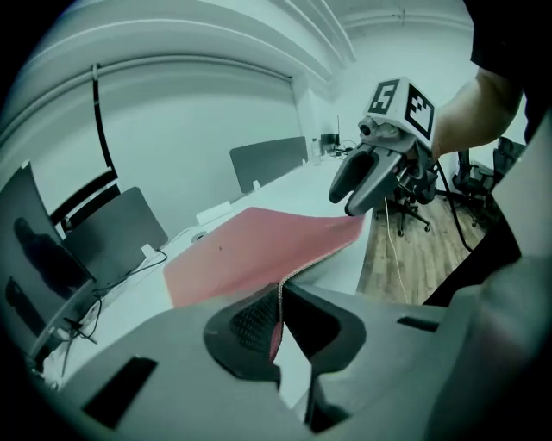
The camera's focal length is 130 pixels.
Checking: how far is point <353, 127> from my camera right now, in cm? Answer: Roughly 176.8 cm from the viewpoint.
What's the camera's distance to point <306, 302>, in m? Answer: Around 0.073 m.
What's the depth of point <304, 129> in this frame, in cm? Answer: Its depth is about 139.6 cm.
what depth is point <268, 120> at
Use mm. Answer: The camera is 1032 mm from point <268, 120>.
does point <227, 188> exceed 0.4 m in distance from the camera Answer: yes
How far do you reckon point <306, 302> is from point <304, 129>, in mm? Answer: That's roughly 1784 mm.
